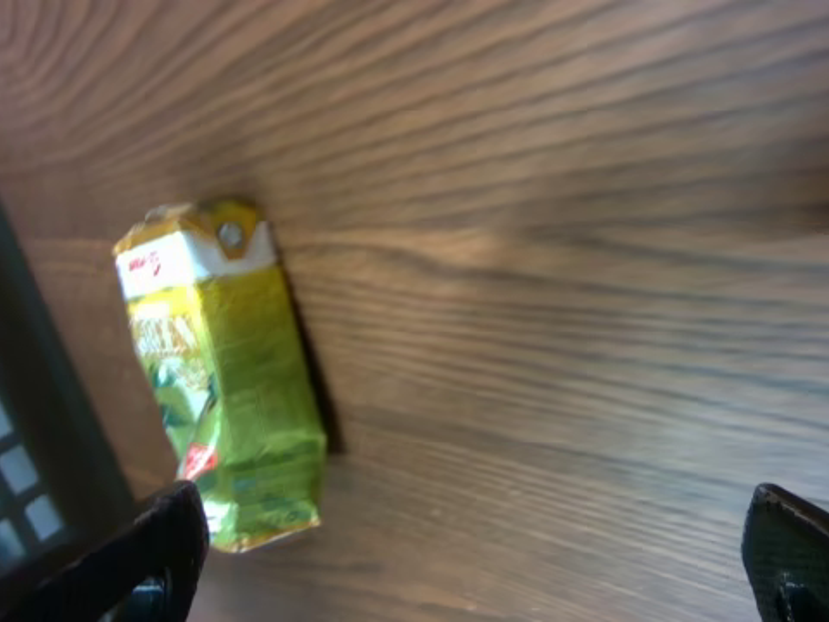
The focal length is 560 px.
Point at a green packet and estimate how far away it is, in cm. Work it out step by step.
Position in the image: (202, 279)
Opposite edges: (180, 206), (271, 539)
Apparent size = √((271 - 180)² + (539 - 206)²) = 345 px
Physical size ≈ 12.7 cm
Distance from the camera = focal length · physical size / apparent size = 560 · 12.7 / 345 = 20.6 cm
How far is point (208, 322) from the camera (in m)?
0.191
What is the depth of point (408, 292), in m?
0.194
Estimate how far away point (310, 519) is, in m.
0.224
